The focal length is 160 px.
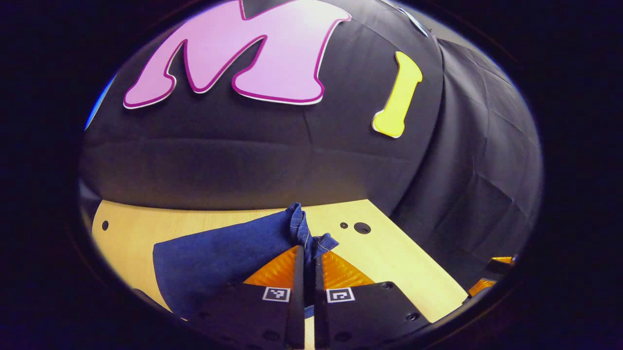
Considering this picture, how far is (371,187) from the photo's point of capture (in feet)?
1.635

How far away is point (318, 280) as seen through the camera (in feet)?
0.259

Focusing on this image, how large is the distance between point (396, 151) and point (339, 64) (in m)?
0.342

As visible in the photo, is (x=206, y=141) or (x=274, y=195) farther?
(x=274, y=195)

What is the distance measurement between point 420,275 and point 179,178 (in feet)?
1.985

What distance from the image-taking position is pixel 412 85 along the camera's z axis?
0.292m

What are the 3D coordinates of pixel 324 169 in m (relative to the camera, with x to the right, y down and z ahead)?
(0.033, -0.021, 0.359)

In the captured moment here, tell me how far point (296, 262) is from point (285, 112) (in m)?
0.237

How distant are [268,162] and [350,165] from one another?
204 millimetres

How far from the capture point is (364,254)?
32.2cm

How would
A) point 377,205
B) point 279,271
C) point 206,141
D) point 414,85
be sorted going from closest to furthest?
1. point 279,271
2. point 206,141
3. point 414,85
4. point 377,205

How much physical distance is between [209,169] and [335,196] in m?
0.347

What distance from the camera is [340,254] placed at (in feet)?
1.035

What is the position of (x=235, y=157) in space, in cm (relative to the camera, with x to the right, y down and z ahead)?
(-13.3, -4.0, 25.3)

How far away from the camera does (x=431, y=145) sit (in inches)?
20.19

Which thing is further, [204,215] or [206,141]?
[204,215]

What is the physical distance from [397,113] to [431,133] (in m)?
0.301

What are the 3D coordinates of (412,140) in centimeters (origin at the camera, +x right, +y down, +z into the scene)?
(35.0, -14.4, 43.5)

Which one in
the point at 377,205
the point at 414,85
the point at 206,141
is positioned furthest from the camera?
the point at 377,205

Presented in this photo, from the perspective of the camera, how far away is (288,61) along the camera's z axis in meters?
0.172

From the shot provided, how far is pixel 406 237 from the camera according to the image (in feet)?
1.302

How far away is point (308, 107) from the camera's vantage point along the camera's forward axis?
0.243m
